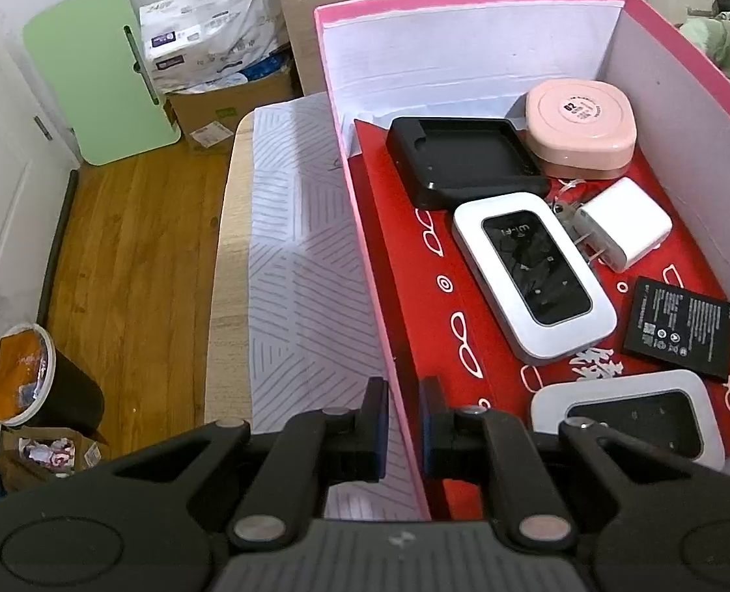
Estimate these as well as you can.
- distance from camera to the spot at (667, 53)?
a: 10.7 centimeters b: 22.3 centimeters
- b
- the depth at the spot at (58, 344)?
a: 49.1 centimeters b: 74.8 centimeters c: 113.8 centimeters d: 173.2 centimeters
- c
- the depth at the spot at (592, 107)?
a: 58.7 centimeters b: 27.5 centimeters
- b
- How much extra depth does the spot at (547, 110) have over the spot at (706, 146)?
a: 22.6 centimeters b: 6.4 centimeters c: 42.4 centimeters d: 12.1 centimeters
- b
- What is the distance between the camera and the spot at (708, 280)?
a: 23.5 centimeters b: 16.3 centimeters
- a
- does the spot at (279, 231) exceed 40 centimeters in distance from the camera
a: Yes b: No
- b
